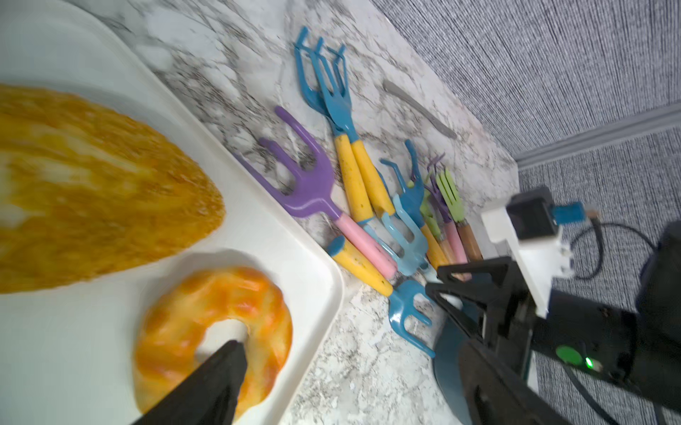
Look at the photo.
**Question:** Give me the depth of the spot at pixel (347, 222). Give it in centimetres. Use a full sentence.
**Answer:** From where the picture was taken, the spot at pixel (347, 222) is about 27.0 centimetres away.

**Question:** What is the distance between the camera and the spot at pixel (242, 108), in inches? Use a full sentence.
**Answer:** The distance from the camera to the spot at pixel (242, 108) is 9.0 inches.

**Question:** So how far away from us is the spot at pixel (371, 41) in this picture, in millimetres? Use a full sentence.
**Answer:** The z-distance from the camera to the spot at pixel (371, 41) is 369 millimetres.

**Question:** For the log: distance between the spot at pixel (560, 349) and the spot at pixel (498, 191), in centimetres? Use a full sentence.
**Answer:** A string stretched from the spot at pixel (560, 349) to the spot at pixel (498, 191) would measure 52.3 centimetres.

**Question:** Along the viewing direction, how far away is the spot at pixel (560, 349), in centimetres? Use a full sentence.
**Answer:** The camera is separated from the spot at pixel (560, 349) by 18.7 centimetres.

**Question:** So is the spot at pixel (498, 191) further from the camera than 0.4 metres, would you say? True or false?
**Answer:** True

